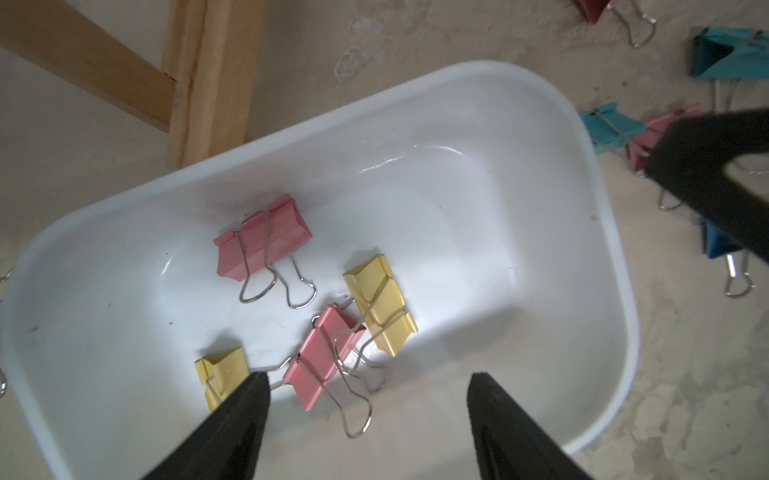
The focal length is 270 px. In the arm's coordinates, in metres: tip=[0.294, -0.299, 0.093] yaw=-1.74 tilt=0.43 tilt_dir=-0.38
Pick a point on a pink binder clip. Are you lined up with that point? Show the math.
Pink binder clip: pixel (273, 232)
Going straight down, the gripper lands at: (362, 320)
Gap right in the image ≈ -0.048 m
Gap up in the image ≈ 0.049 m
Image right, in the arm's axes = (cos(yaw), sin(yaw)) = (cos(-1.74), sin(-1.74)) = (-0.168, -0.986)
Image up, in the arm's axes = (-sin(yaw), cos(yaw)) = (0.986, -0.168)
Move = gap right × image right + gap up × image up = -0.048 × (-0.168, -0.986) + 0.049 × (0.986, -0.168) = (0.056, 0.039) m
Goal = tip + move = (0.294, -0.299) + (0.056, 0.039) = (0.350, -0.260) m
Length of the move = √(0.056² + 0.039²) = 0.068 m
Lined up (within 0.02 m)? 0.068 ≥ 0.02, so no
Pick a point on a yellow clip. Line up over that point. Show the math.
Yellow clip: pixel (367, 277)
Going straight down, the gripper lands at: (362, 320)
Gap right in the image ≈ 0.003 m
Gap up in the image ≈ 0.024 m
Image right, in the arm's axes = (cos(yaw), sin(yaw)) = (cos(-1.74), sin(-1.74)) = (-0.168, -0.986)
Image up, in the arm's axes = (-sin(yaw), cos(yaw)) = (0.986, -0.168)
Move = gap right × image right + gap up × image up = 0.003 × (-0.168, -0.986) + 0.024 × (0.986, -0.168) = (0.023, -0.007) m
Goal = tip + move = (0.294, -0.299) + (0.023, -0.007) = (0.317, -0.306) m
Length of the move = √(0.023² + (-0.007)²) = 0.024 m
Lined up before moving (within 0.02 m)? 0.024 ≥ 0.02, so no
